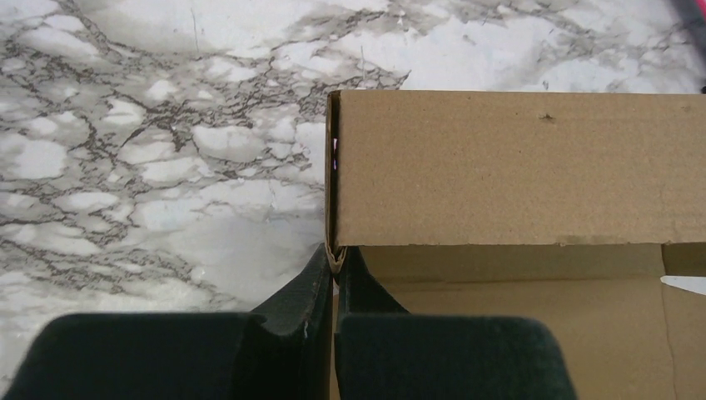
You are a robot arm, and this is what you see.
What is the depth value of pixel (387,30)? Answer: 0.270 m.
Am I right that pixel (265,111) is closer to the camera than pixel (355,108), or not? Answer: No.
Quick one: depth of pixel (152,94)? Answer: 0.203 m.
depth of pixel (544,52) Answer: 0.321 m.
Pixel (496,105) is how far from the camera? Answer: 0.108 m.
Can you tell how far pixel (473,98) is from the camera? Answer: 0.109 m.
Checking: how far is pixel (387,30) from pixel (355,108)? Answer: 0.195 m.
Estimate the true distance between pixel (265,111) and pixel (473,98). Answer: 0.147 m.
